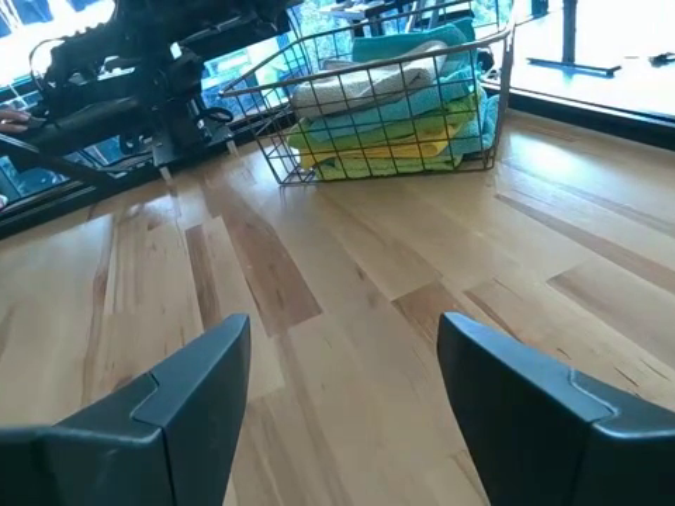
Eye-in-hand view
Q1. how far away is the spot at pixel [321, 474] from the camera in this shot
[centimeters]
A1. 22.8 centimeters

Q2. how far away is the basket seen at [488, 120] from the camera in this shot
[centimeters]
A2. 47.3 centimeters

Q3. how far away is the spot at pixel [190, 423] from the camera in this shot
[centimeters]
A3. 6.5 centimeters

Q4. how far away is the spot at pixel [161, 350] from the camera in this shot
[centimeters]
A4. 34.0 centimeters

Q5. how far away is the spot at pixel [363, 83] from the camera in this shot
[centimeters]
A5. 43.8 centimeters

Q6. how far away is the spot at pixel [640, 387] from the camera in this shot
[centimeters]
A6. 23.0 centimeters

